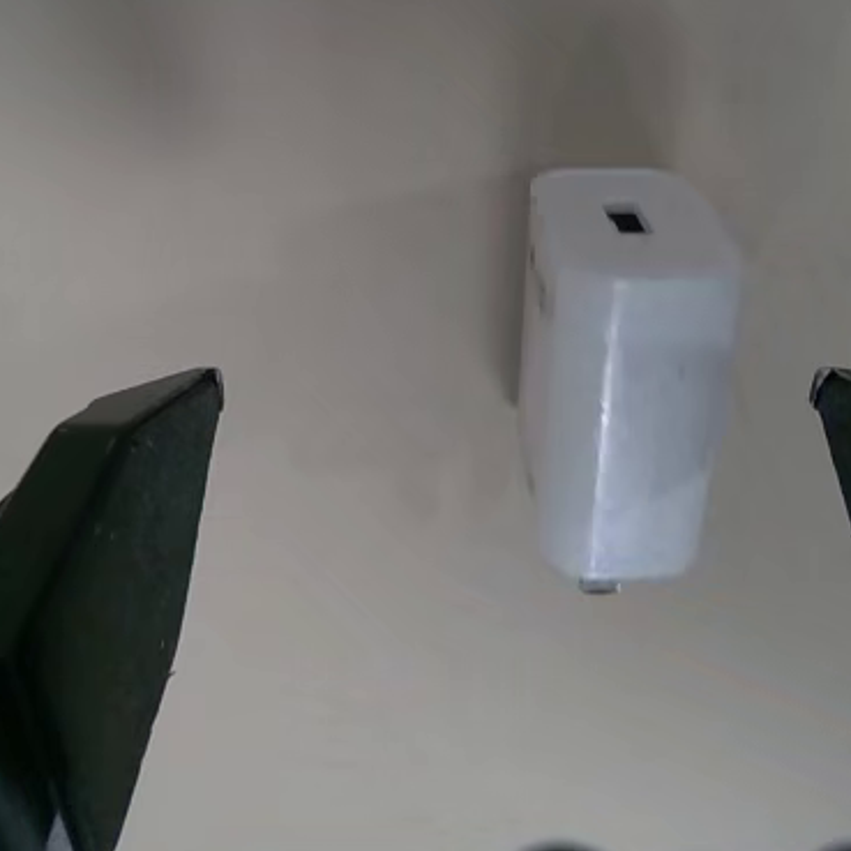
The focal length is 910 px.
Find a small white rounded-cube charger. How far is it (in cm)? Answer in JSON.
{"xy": [628, 374], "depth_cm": 11.1}
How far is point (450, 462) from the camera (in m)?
0.15
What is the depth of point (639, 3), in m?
0.12
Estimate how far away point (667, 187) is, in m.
0.12
